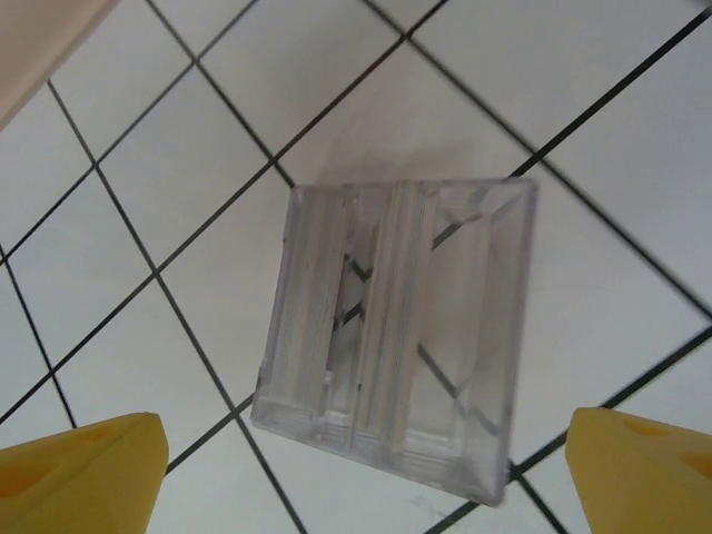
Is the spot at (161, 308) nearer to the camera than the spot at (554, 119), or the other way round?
the spot at (554, 119)
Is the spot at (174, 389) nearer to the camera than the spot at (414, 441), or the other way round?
the spot at (414, 441)
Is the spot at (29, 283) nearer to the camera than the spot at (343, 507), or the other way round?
the spot at (343, 507)
